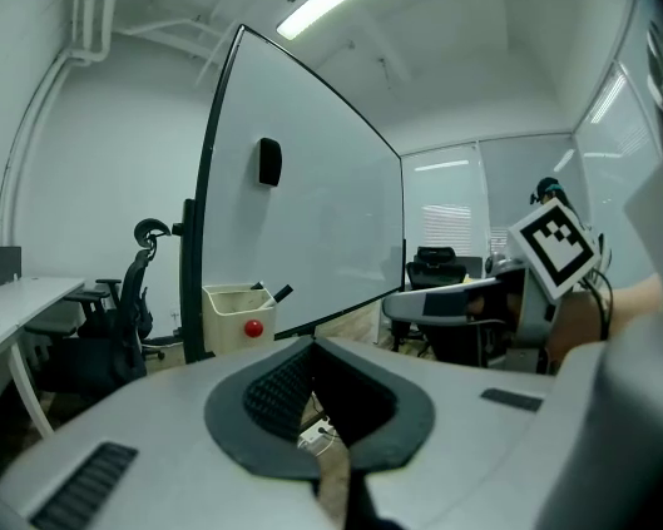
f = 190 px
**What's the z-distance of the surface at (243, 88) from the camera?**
In camera coordinates, the surface at (243, 88) has a depth of 31.3 cm.

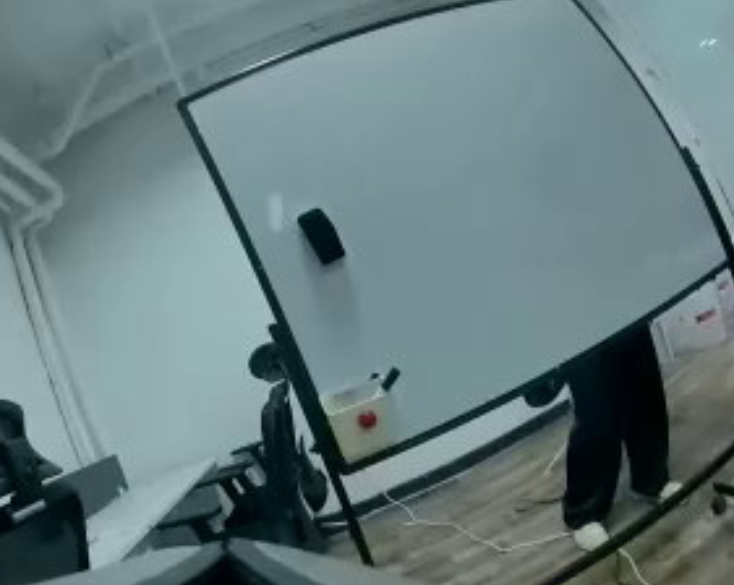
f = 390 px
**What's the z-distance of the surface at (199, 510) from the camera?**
In camera coordinates, the surface at (199, 510) has a depth of 122.4 cm.

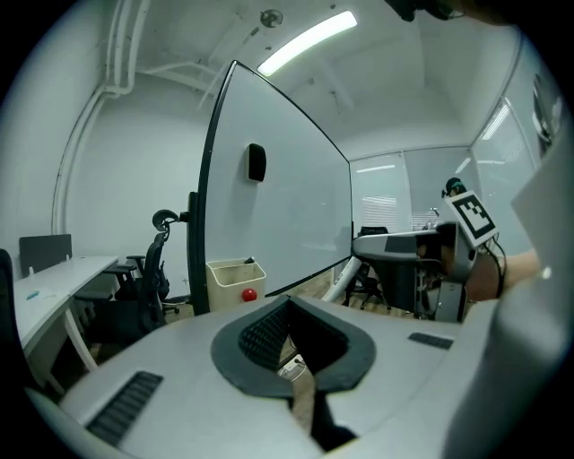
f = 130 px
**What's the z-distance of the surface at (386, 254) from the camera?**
In camera coordinates, the surface at (386, 254) has a depth of 13.7 cm.

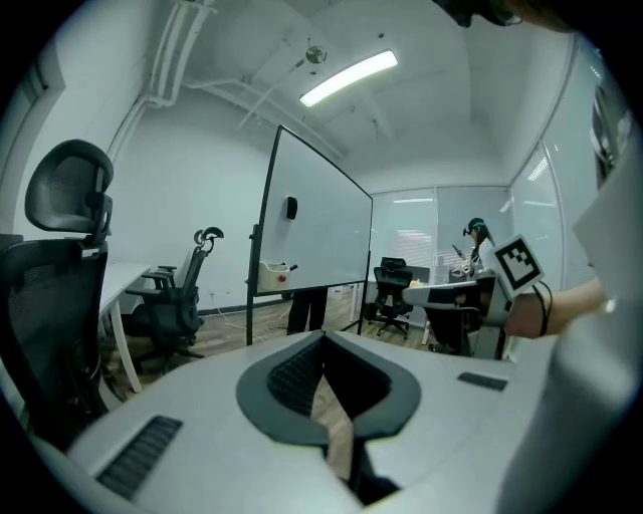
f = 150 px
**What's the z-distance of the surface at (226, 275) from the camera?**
In camera coordinates, the surface at (226, 275) has a depth of 215.7 cm.

